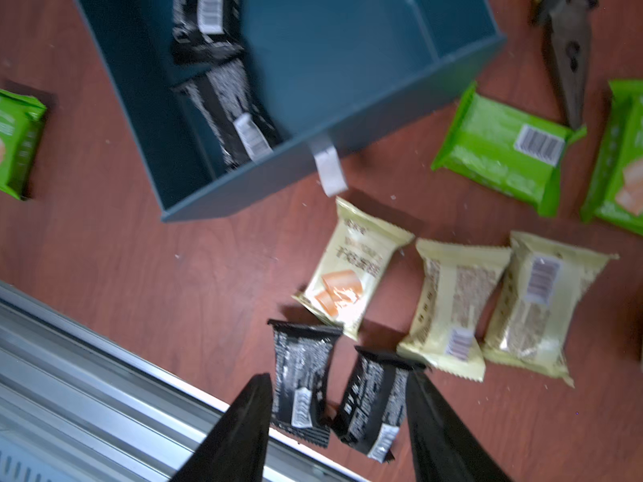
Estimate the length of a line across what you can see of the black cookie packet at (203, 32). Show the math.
Real size: about 4.7 cm
Opposite edges: (172, 32), (239, 32)
Apparent size = 239 - 172 = 67 px
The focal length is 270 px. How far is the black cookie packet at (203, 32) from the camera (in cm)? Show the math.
Depth = focal length * real size / apparent size = 270 * 4.7 / 67 = 18.9 cm
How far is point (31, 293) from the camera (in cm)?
23.2
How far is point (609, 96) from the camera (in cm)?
17.1
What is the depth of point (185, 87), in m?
0.176
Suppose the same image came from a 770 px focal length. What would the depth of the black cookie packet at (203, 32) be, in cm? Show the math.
Depth = focal length * real size / apparent size = 770 * 4.7 / 67 = 54.0 cm
